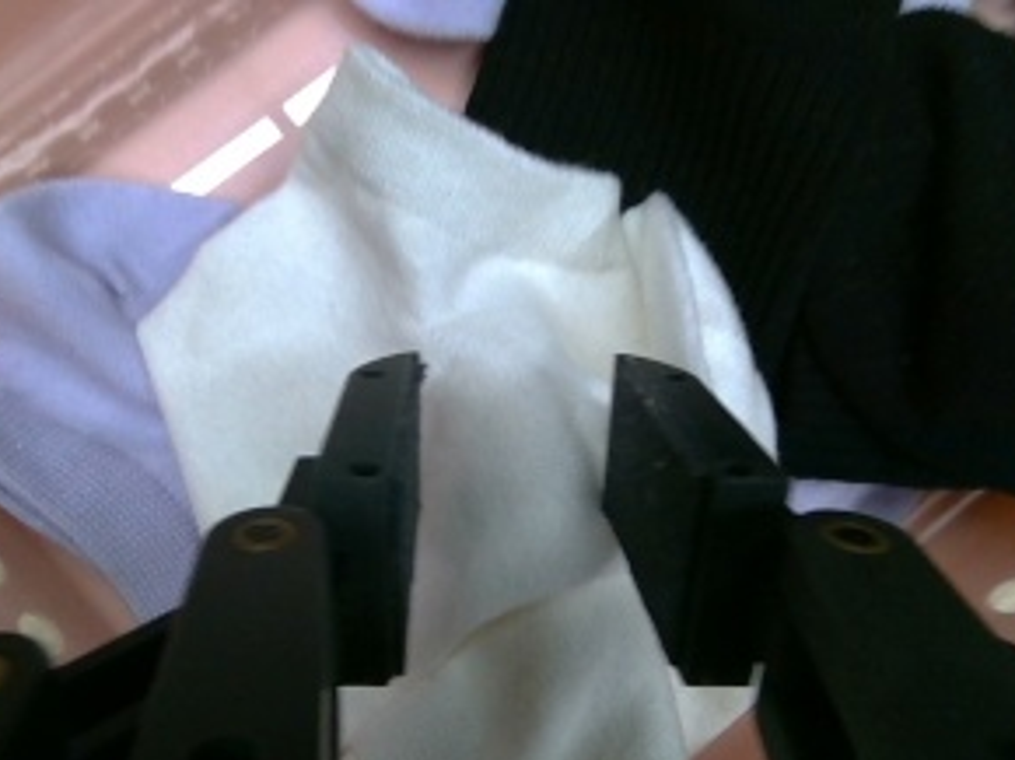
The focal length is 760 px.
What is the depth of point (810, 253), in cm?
13.0
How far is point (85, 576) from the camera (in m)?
0.140
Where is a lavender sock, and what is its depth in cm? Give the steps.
Pixel: (75, 351)
Edges: (52, 535), (100, 185)
Size in pixels = sqrt((100 - 52)**2 + (535 - 185)**2) = 353 px
Actual size ~ 6.3 cm
Distance = focal length * actual size / size in pixels = 760 * 6.3 / 353 = 13.6 cm
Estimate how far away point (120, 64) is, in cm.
14.0
